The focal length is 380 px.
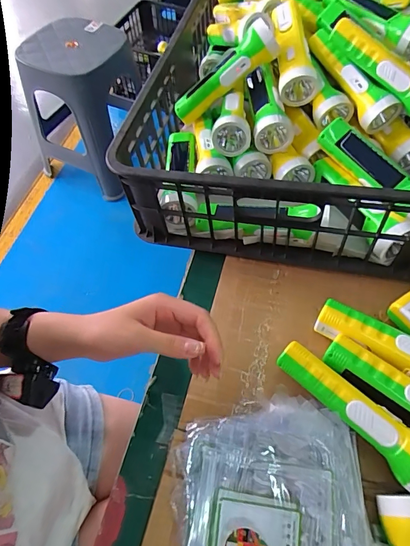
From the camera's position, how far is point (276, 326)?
0.453 meters

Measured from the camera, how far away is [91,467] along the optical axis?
493mm

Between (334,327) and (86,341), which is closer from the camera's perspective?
(86,341)

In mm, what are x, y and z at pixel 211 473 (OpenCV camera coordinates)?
(7, 190, 361)

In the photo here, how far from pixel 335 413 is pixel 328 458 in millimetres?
41

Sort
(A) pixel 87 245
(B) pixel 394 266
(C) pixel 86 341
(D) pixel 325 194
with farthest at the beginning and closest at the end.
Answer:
(A) pixel 87 245
(B) pixel 394 266
(D) pixel 325 194
(C) pixel 86 341

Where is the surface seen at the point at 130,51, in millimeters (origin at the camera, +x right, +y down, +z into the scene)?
(-300, -890, 1535)

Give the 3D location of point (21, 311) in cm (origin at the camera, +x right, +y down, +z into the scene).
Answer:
(-18.7, 3.9, 38.9)

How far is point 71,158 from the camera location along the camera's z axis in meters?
1.483

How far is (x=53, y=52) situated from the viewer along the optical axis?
128.8cm

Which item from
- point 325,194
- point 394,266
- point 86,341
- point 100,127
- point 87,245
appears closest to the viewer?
point 86,341

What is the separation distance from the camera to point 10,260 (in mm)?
1462

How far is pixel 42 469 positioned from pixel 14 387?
0.106m

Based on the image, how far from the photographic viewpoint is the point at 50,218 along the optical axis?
153.3 centimetres

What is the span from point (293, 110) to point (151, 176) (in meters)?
0.273

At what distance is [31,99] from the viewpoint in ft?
4.522

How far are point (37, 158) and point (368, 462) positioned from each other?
158.8 cm

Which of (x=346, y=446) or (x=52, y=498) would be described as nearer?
(x=346, y=446)

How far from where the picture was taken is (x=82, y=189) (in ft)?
5.029

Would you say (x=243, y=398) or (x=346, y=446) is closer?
(x=346, y=446)

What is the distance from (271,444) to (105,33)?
4.753 ft

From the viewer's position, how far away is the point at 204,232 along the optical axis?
498 millimetres

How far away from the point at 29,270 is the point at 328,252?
4.245 feet
